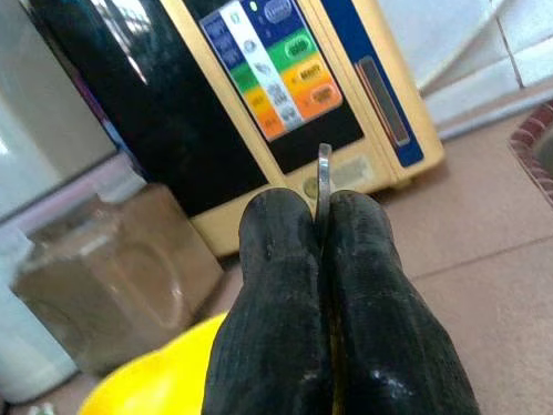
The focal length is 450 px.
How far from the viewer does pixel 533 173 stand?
30.1 cm

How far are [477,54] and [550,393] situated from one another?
0.369 metres

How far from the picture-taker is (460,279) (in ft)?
0.812

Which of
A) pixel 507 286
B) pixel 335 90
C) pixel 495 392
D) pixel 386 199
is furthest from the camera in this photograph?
pixel 386 199

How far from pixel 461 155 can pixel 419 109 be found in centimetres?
8.0

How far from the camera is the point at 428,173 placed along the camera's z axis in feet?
1.254

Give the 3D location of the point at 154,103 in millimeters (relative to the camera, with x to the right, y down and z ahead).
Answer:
(-97, -83, 357)

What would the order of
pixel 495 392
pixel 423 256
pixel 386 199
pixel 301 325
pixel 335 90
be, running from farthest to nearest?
pixel 386 199 → pixel 335 90 → pixel 423 256 → pixel 495 392 → pixel 301 325

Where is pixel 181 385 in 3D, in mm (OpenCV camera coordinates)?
(-48, 89, 225)

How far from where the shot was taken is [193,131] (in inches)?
14.13

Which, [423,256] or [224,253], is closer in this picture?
[423,256]

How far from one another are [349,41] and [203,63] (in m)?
0.109

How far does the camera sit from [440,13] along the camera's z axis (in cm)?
43.6

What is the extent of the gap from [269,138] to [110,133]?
141 mm

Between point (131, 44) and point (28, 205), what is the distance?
142 mm

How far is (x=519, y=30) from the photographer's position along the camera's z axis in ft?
1.396

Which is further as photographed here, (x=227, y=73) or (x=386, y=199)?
(x=386, y=199)

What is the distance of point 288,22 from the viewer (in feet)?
1.019

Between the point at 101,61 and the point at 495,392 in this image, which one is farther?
the point at 101,61

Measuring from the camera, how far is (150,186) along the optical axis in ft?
1.154

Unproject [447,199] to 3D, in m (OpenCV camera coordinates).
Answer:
(0.128, -0.006, 0.330)

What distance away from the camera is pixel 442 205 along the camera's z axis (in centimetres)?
32.4
